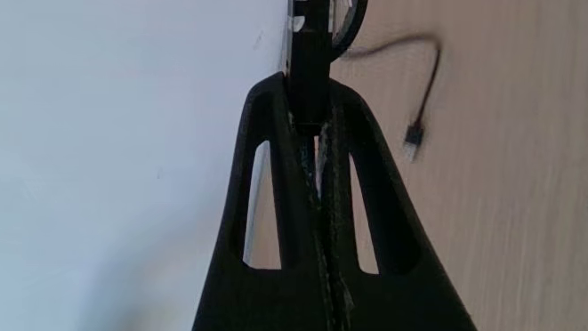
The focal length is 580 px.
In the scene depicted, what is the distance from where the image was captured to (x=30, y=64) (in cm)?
44.7

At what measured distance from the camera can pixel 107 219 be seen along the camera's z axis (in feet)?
1.639

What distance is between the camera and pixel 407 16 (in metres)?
0.499

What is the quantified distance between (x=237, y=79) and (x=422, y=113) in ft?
0.658

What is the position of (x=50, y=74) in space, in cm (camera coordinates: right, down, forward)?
(-20.1, -7.5, 45.8)

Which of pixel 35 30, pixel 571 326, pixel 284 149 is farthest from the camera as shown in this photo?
pixel 35 30

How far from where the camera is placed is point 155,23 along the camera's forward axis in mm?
517

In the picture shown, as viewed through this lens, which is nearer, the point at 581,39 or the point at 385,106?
the point at 581,39

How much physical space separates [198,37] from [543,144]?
31.9 cm

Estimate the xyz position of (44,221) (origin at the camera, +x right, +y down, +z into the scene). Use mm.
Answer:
(-204, 45, 464)

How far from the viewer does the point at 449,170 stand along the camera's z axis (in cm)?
44.4

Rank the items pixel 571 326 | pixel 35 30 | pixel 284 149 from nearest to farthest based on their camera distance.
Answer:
pixel 284 149, pixel 571 326, pixel 35 30

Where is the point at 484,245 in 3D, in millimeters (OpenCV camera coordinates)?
(131, 54, 415)

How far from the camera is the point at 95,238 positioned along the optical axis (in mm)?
494

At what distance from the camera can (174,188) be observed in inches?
21.35

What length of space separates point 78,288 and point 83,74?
0.182 metres

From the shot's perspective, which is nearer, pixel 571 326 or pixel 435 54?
pixel 571 326

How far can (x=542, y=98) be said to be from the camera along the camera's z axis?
1.313ft

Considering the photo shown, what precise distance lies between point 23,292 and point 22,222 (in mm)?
57

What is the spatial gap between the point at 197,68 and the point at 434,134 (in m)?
0.232

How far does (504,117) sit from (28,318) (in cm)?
39.9

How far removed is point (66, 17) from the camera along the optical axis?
46.4 centimetres
